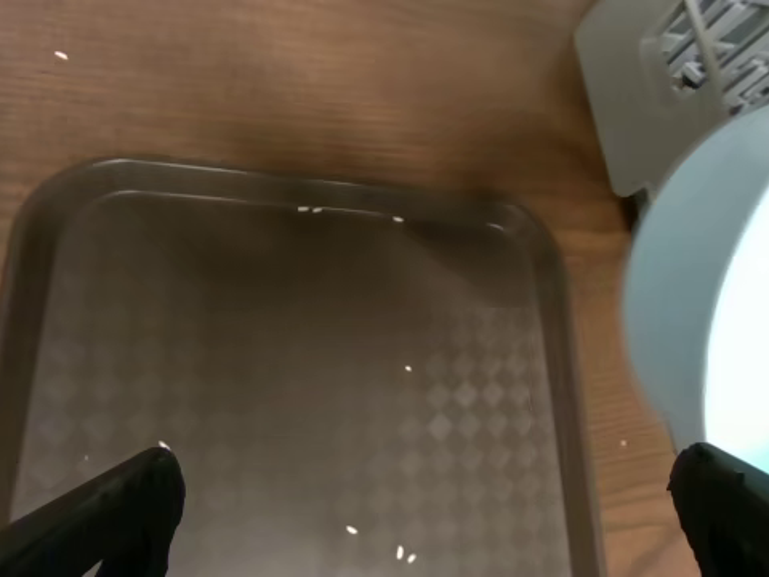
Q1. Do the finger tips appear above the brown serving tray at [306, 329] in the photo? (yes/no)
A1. no

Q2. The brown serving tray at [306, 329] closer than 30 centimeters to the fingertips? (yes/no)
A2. yes

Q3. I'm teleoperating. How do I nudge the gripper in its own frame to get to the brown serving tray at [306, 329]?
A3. 6.7 centimeters left, then 7.3 centimeters down, then 17.5 centimeters forward

